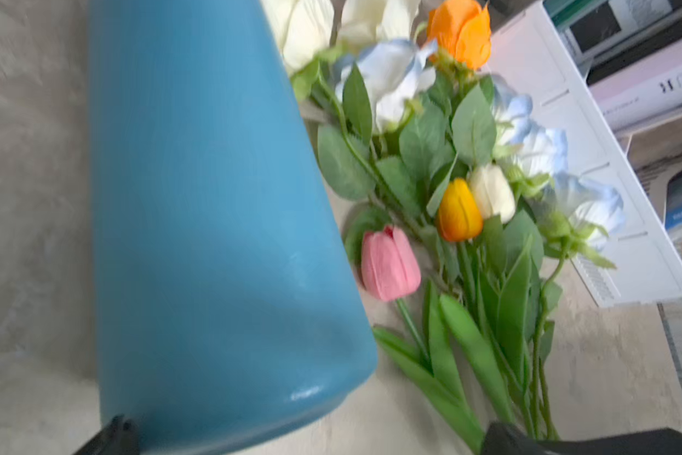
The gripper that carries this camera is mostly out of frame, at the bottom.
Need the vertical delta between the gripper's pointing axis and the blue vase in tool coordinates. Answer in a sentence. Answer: In the gripper's frame, the blue vase sits relative to its pointing line, up or down, at 1.9 centimetres up.
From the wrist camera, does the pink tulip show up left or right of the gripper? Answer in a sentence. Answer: The pink tulip lies to the gripper's right.
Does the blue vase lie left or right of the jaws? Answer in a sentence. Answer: To grasp the blue vase, the jaws have to slide left.
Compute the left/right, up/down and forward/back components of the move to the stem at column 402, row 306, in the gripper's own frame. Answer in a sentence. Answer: In the end effector's own frame, reaching the stem at column 402, row 306 takes a move of 5.9 centimetres to the right, 6.5 centimetres down and 13.6 centimetres forward.
